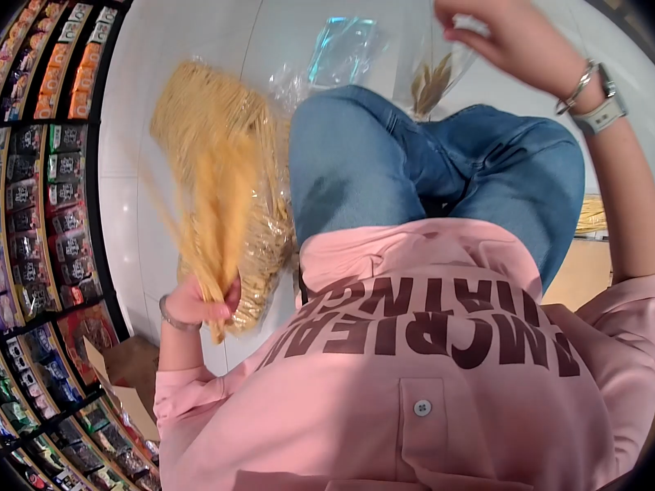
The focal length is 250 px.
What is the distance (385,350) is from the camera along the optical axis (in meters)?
0.158

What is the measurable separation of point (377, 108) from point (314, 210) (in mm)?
198

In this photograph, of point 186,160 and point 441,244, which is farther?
point 186,160

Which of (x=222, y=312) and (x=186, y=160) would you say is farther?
(x=186, y=160)

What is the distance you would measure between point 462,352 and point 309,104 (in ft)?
1.315

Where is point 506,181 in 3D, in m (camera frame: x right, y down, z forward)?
(0.284, -0.101, 0.316)

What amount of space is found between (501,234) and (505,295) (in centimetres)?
12.4

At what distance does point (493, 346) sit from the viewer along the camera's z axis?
5.36 inches

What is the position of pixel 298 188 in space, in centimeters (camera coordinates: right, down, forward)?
(-4.7, -9.2, 40.2)

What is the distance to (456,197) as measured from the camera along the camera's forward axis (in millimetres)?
496

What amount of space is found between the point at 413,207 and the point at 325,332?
278 millimetres

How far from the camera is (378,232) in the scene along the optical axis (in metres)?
0.364

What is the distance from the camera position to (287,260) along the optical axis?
0.723 metres

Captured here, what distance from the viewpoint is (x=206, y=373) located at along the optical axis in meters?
0.309

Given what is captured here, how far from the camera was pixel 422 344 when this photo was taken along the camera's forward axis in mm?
156

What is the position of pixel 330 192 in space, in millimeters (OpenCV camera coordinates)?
(5, -78, 371)

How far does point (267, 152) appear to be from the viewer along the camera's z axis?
0.573m

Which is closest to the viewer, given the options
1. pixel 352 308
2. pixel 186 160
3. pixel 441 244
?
pixel 352 308

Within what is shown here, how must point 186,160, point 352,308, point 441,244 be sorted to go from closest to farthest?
1. point 352,308
2. point 441,244
3. point 186,160

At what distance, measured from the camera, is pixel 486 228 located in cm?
31.6

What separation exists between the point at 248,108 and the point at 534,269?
0.701 m

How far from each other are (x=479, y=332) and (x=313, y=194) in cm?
30.4
